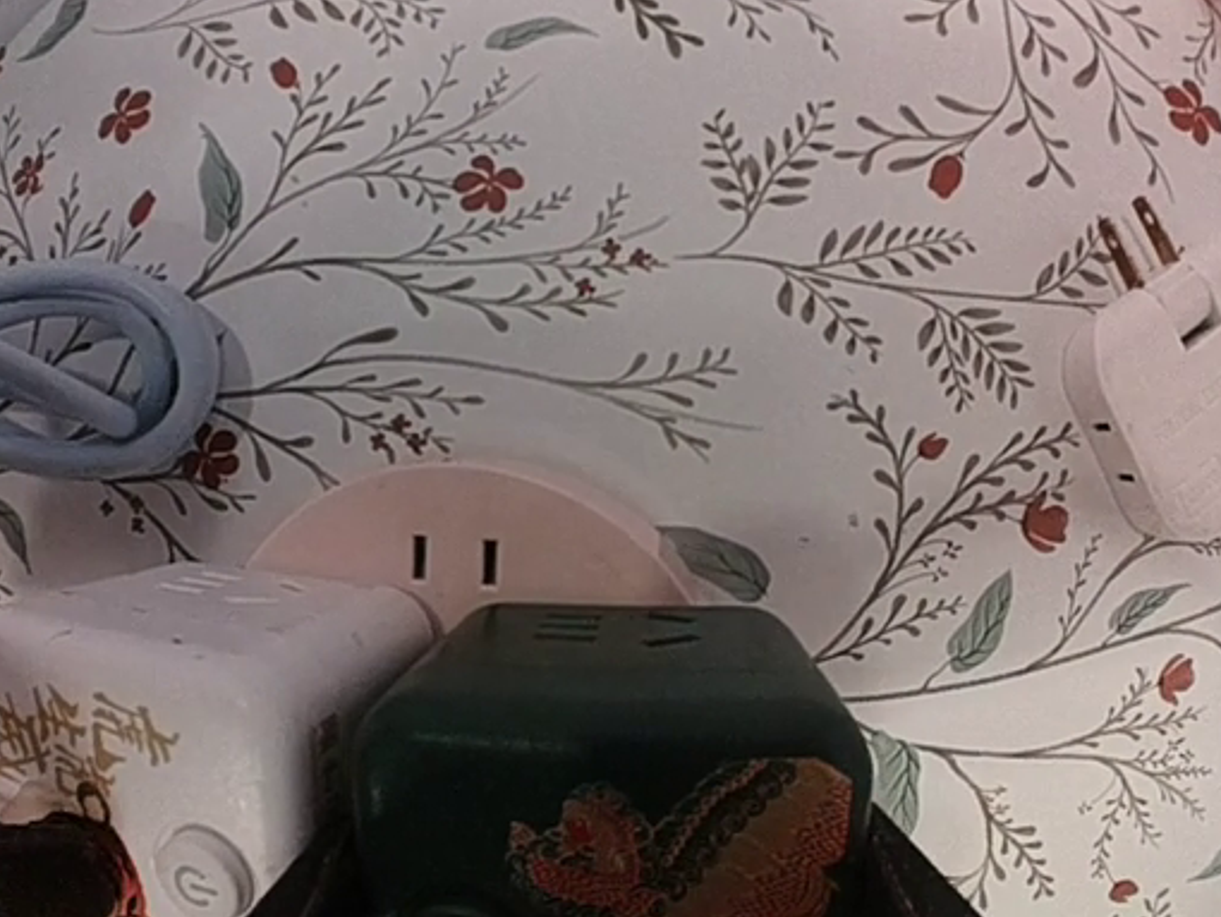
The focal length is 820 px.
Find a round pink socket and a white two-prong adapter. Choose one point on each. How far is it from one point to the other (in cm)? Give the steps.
Round pink socket: pixel (472, 547), depth ≈ 14.1 cm
White two-prong adapter: pixel (1191, 405), depth ≈ 14.3 cm
Difference in the image plane ≈ 15.2 cm
Depth difference = 14.3 - 14.1 = 0.2 cm
Straight-line distance = √(difference in the image plane² + depth difference²) = √(15.2² + 0.2²) = 15.2 cm
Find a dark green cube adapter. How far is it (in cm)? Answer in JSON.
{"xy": [616, 822], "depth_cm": 7.6}
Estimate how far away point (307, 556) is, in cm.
14.8
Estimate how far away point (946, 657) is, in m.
0.161
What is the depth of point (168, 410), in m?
0.155
